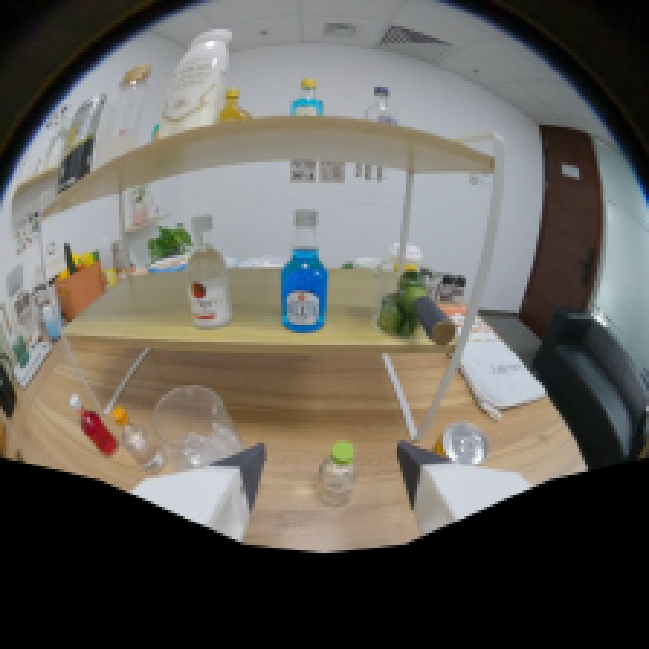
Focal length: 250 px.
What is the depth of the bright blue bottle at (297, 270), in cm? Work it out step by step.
True size: about 3.4 cm
Edges: (282, 270), (325, 270)
Apparent size = 325 - 282 = 43 px
Depth = focal length * true size / apparent size = 250 * 3.4 / 43 = 19.8 cm
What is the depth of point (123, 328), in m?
0.204
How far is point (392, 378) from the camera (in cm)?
39.8
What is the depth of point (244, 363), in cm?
41.7
